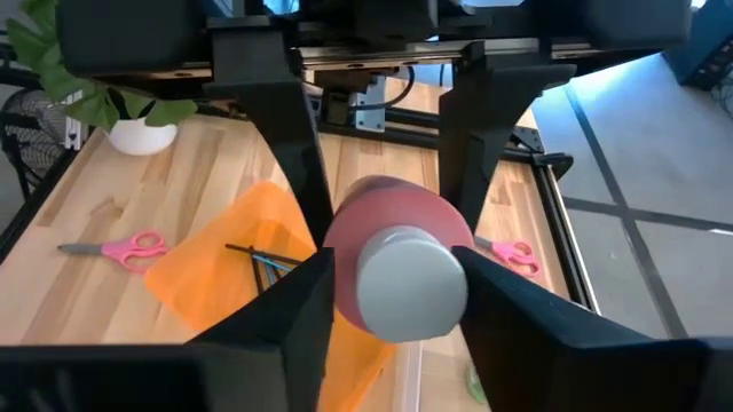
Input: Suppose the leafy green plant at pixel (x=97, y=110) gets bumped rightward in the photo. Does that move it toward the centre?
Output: yes
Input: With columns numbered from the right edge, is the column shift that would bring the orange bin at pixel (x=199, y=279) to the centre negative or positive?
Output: negative
